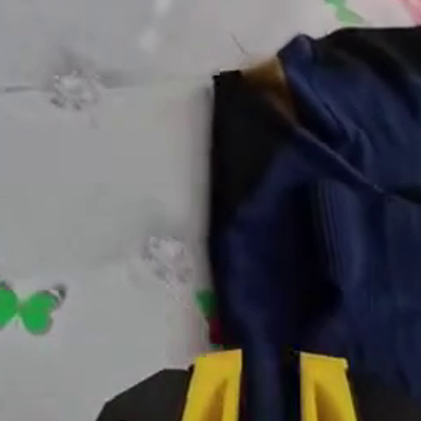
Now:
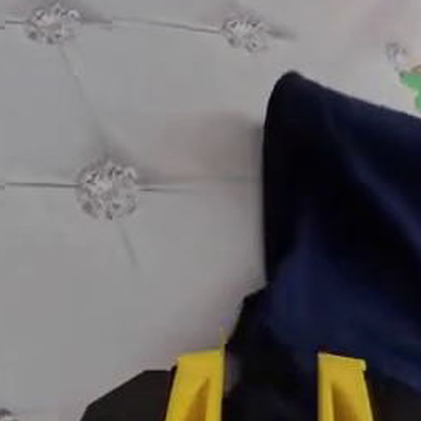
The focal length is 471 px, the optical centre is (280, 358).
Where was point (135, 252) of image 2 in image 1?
[103, 135]
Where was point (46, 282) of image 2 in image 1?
[25, 164]
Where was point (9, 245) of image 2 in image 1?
out of view
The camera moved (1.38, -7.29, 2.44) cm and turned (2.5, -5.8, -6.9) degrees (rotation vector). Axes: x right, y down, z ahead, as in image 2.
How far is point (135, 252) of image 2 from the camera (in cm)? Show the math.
Match in image 1: (103, 135)
Lens distortion: too large to triangulate
Estimated depth ≈ 23.6 cm
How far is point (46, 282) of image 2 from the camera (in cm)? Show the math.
Match in image 1: (25, 164)
Lens distortion: too large to triangulate
Estimated depth ≈ 21.9 cm
